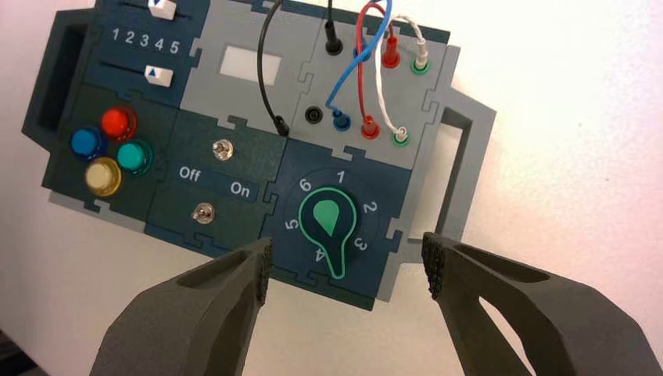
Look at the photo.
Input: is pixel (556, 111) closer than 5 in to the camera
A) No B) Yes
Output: A
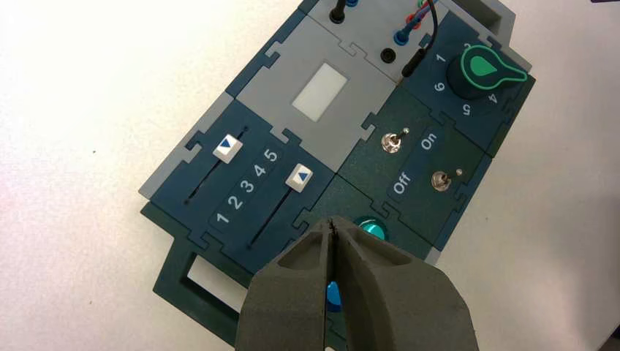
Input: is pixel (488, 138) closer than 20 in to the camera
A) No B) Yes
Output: B
